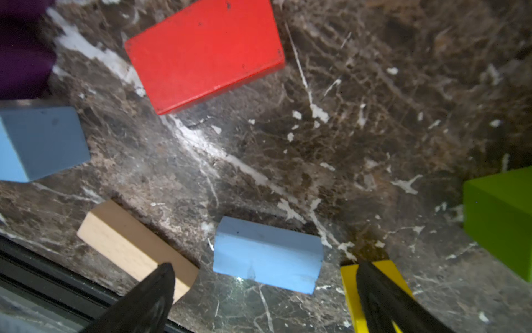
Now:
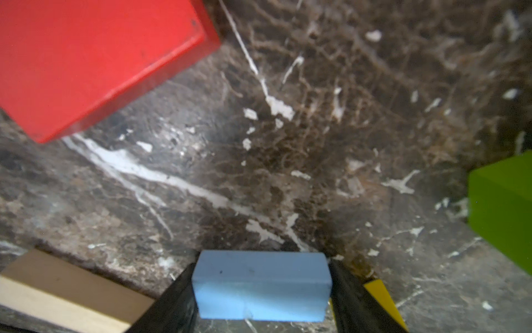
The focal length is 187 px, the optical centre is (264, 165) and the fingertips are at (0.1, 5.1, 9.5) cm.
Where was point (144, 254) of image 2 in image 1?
[192, 217]
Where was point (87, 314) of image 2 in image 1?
[142, 258]
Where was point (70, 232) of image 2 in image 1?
[141, 190]
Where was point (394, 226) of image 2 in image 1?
[399, 221]
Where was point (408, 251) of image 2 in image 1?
[411, 247]
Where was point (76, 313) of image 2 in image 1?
[134, 255]
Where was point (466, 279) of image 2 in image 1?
[463, 285]
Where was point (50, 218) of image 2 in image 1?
[130, 176]
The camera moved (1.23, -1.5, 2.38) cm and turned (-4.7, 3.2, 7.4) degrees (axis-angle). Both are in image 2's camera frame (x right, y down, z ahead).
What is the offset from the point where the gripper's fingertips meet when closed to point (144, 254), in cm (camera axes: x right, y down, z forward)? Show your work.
Same point in image 1: (192, 217)
Lens distortion: small
Corrected for the turn = (192, 217) rotated by (4.7, -3.2, -7.4) degrees = (188, 211)
Shift in x = 188 - 144 = 44 px
Pixels from centre = 188 - 264 = -76 px
Depth = (focal length × move right - pixels from centre × move ahead) / shift = (187 × 1.23 - (-76) × 2.38) / 44 = (230.01 - (-180.88)) / 44 = 410.89 / 44 = 9.3 cm
Right of the camera ≈ -6.1 cm
Down from the camera ≈ 4.2 cm
From the fingertips = (right, down, depth) - fingertips = (-6.1, 4.2, 9.3) - (0.1, 5.1, 9.5) = (-6.2, -0.9, -0.2) cm
Between the fingers? no
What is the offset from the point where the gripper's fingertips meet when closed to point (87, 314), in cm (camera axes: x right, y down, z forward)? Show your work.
Same point in image 1: (142, 258)
Lens distortion: small
Corrected for the turn = (142, 258) rotated by (4.7, -3.2, -7.4) degrees = (144, 258)
Shift in x = 144 - 87 = 57 px
Pixels from centre = 144 - 264 = -120 px
Depth = (focal length × move right - pixels from centre × move ahead) / shift = (187 × 1.23 - (-120) × 2.38) / 57 = (230.01 - (-285.6)) / 57 = 515.61 / 57 = 9.0 cm
Right of the camera ≈ -8.6 cm
Down from the camera ≈ 6.8 cm
From the fingertips = (right, down, depth) - fingertips = (-8.6, 6.8, 9.0) - (0.1, 5.1, 9.5) = (-8.7, 1.7, -0.5) cm
Between the fingers? no
